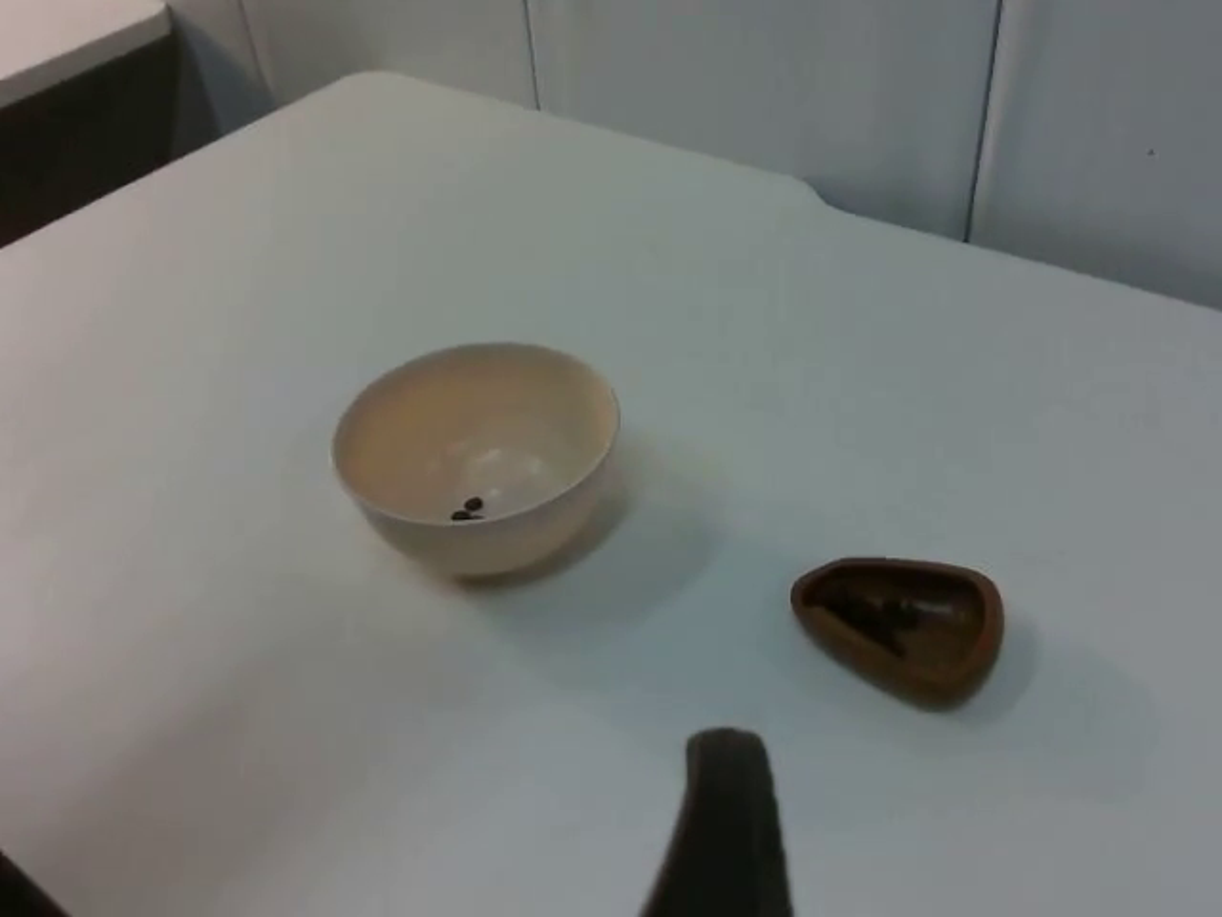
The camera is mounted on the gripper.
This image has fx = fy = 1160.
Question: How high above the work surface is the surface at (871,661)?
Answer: 16 mm

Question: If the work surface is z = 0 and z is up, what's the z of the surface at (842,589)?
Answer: 16 mm

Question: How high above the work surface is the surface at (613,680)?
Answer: 0 mm

